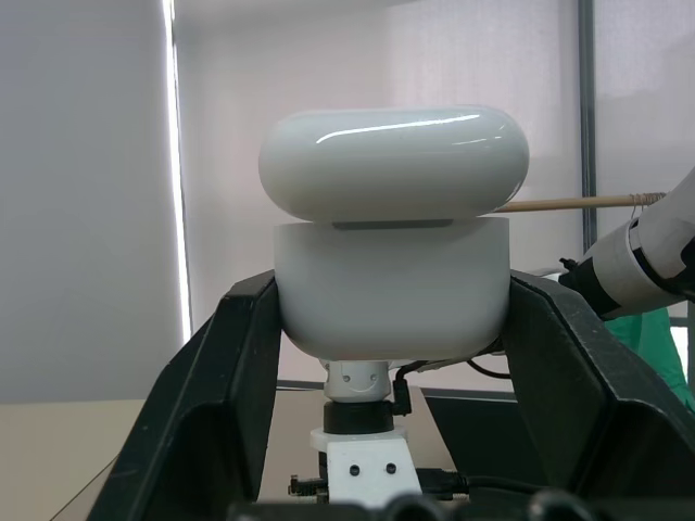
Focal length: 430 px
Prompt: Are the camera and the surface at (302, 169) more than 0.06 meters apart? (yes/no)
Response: Yes

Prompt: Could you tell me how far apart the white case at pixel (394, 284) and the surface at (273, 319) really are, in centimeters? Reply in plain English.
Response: Straight-line distance, the white case at pixel (394, 284) to the surface at (273, 319): 2.7 centimeters.

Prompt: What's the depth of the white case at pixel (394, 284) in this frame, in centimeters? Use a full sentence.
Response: Looking through the camera, the white case at pixel (394, 284) is about 8.6 centimeters away.

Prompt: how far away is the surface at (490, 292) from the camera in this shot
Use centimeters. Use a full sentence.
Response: Looking through the camera, the surface at (490, 292) is about 8.6 centimeters away.

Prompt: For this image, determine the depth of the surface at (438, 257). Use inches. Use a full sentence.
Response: In camera coordinates, the surface at (438, 257) has a depth of 3.3 inches.

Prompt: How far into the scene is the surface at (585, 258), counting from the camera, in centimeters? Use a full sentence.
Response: The distance from the camera to the surface at (585, 258) is 32.3 centimeters.

